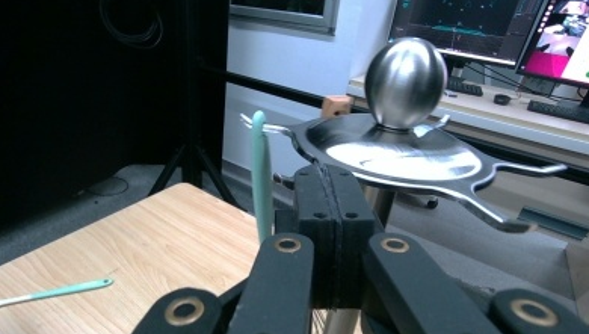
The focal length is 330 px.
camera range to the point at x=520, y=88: 1.52 metres
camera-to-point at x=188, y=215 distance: 0.71 metres
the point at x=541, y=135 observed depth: 1.12 metres
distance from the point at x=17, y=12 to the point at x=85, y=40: 0.22 metres
